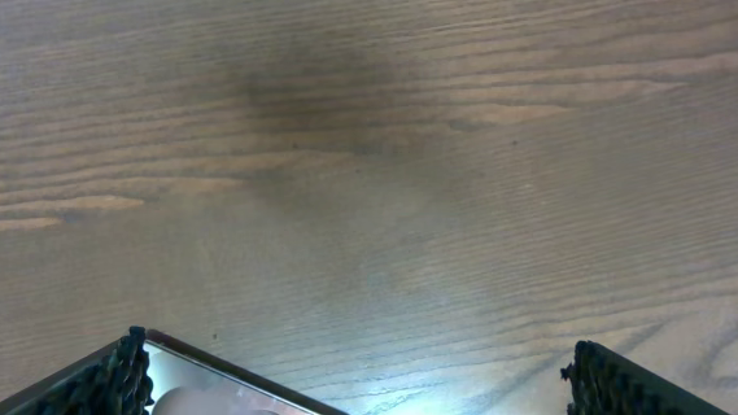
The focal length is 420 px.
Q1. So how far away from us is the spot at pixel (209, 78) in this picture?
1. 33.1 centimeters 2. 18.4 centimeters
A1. 1

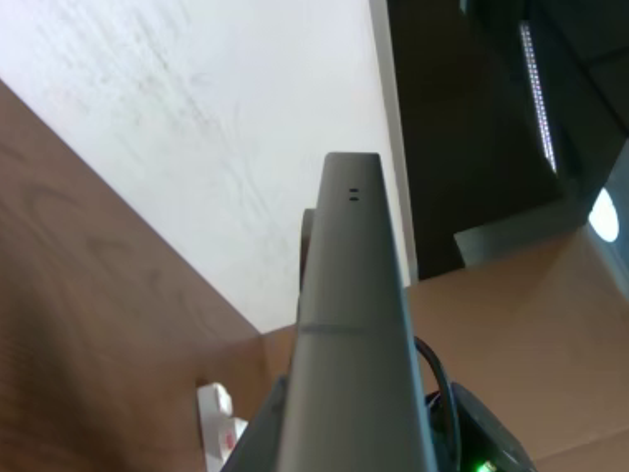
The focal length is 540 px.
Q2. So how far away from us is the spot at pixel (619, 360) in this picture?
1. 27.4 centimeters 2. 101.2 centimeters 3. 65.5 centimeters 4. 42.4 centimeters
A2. 2

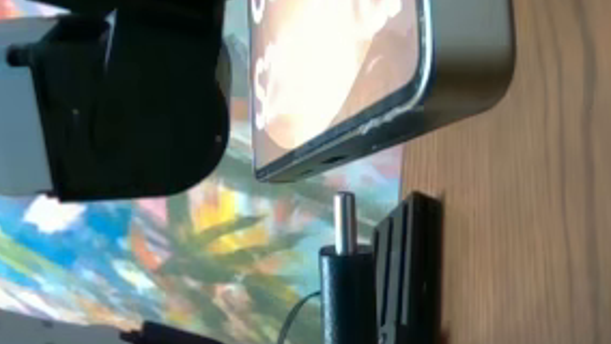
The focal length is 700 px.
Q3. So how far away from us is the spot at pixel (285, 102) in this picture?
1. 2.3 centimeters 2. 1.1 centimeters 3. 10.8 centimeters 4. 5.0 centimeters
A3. 3

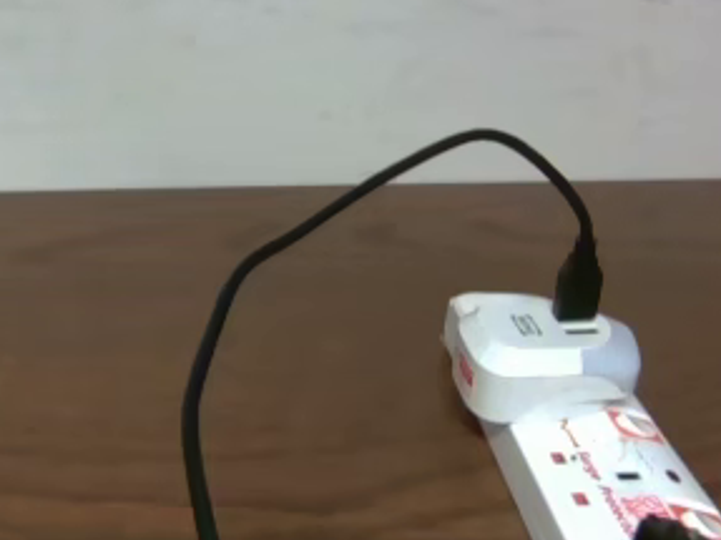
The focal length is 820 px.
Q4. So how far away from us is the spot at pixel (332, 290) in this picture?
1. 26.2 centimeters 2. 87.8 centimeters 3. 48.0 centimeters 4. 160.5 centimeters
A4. 3

